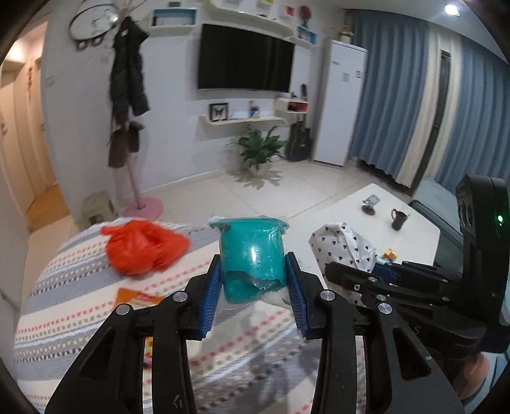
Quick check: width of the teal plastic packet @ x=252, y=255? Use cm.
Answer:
Close to 4 centimeters.
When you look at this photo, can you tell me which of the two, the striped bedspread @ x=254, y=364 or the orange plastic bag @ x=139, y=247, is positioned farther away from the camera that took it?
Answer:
That would be the orange plastic bag.
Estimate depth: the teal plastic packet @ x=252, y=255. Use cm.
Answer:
Roughly 11 centimeters.
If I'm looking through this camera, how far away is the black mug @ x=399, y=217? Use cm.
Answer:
Somewhere near 86 centimeters.
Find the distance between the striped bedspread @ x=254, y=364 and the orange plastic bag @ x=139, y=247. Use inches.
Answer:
Approximately 8 inches.
